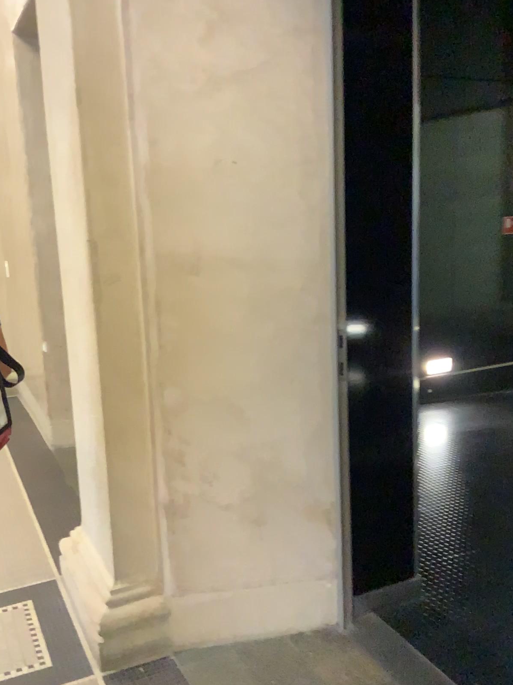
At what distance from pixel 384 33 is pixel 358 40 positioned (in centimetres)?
10

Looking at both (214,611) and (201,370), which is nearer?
(201,370)

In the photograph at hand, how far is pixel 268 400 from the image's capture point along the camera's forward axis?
7.88 feet

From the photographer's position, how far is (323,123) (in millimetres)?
2259

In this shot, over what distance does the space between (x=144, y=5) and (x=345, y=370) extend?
138 cm

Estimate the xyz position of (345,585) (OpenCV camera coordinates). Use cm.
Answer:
(34, 92, 261)

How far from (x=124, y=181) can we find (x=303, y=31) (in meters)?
0.76

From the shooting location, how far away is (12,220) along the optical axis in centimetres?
462

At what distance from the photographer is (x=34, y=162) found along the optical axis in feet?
14.3

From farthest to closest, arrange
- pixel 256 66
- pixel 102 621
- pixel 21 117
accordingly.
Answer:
1. pixel 21 117
2. pixel 102 621
3. pixel 256 66

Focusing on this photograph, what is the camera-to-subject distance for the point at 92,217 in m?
2.23

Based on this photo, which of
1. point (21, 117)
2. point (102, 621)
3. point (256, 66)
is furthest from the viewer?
point (21, 117)

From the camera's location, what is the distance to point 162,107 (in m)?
2.17

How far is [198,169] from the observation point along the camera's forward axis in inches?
87.3

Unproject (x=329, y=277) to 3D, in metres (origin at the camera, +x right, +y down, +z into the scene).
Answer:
(0.25, -0.22, 2.36)

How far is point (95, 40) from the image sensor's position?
2138mm

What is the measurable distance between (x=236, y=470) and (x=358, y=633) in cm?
78

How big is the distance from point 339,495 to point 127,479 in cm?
77

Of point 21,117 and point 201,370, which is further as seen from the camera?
point 21,117

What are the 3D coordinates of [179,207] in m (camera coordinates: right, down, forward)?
(-0.25, -0.45, 2.23)

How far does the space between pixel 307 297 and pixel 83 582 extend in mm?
1471

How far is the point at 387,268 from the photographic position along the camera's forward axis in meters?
2.46
